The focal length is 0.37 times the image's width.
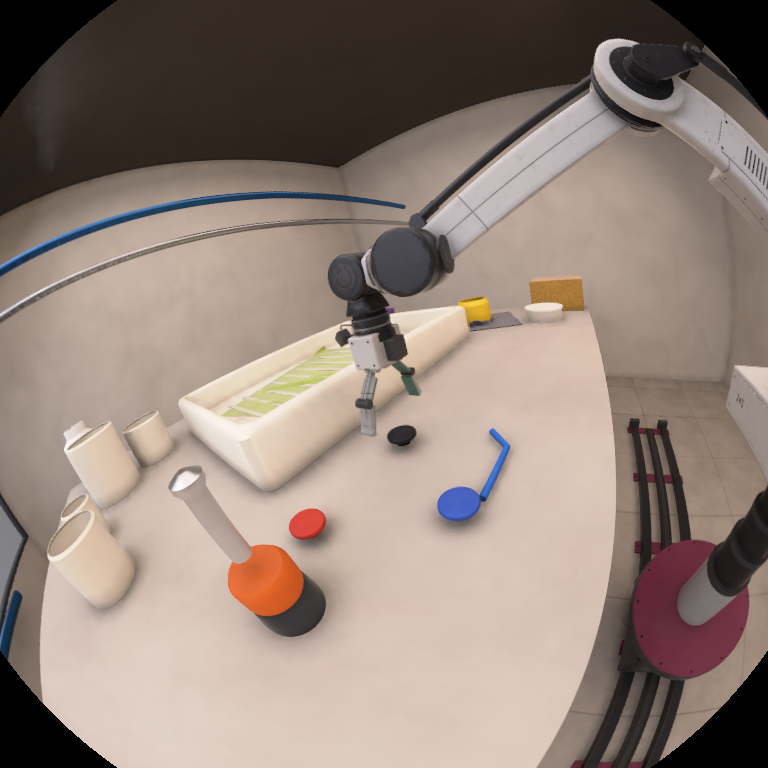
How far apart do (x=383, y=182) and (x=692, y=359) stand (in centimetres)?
340.1

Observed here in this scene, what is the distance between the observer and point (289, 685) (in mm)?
148

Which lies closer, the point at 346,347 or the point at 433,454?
the point at 433,454

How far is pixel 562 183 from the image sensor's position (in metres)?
1.515

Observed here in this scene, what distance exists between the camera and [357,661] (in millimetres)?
175

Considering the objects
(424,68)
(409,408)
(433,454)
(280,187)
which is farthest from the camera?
(280,187)

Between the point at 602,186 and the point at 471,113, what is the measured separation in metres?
1.282

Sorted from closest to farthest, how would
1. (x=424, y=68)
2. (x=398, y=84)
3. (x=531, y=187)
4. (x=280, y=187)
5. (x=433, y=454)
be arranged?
(x=531, y=187) < (x=433, y=454) < (x=424, y=68) < (x=398, y=84) < (x=280, y=187)

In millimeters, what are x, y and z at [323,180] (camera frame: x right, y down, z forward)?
(-655, -2202, 2449)

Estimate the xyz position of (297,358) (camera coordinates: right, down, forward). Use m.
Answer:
(-0.389, -0.115, 1.224)

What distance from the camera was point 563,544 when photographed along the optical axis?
237 millimetres

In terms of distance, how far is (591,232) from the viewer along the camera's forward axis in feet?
5.151

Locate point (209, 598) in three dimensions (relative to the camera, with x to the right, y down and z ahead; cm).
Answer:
(-23.7, 29.1, 25.1)

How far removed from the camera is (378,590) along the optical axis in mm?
255

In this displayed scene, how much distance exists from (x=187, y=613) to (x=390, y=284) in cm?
53.4

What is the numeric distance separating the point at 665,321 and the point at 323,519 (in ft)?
8.871

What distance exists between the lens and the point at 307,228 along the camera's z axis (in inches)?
93.85

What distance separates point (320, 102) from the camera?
1.266 metres

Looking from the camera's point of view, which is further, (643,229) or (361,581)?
(643,229)

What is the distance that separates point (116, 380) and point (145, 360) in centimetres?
25.5

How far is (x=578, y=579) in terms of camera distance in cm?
19.0

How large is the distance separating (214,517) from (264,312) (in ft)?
7.376
